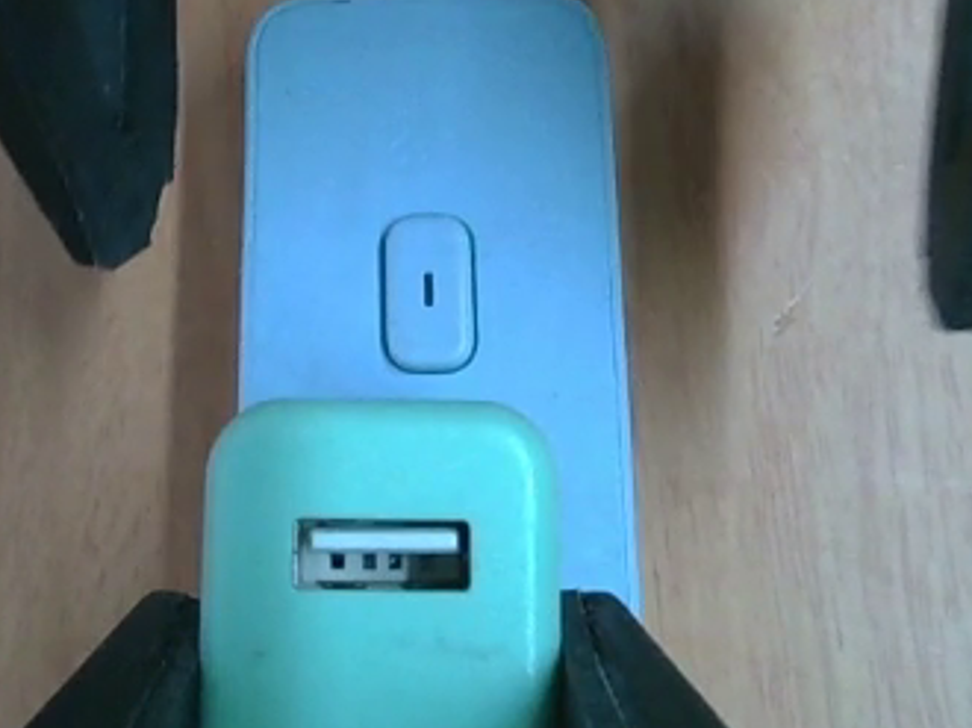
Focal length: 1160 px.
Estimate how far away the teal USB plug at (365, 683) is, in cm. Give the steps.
Actual size ≈ 2.4 cm
Opposite edges: (204, 683), (552, 683)
Size in pixels = 552 − 204 = 348 px
Depth = focal length × actual size ÷ size in pixels = 1160 × 2.4 ÷ 348 = 8.0 cm
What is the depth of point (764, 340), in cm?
15.5
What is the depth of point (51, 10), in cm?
11.6
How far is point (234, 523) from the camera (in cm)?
8.3
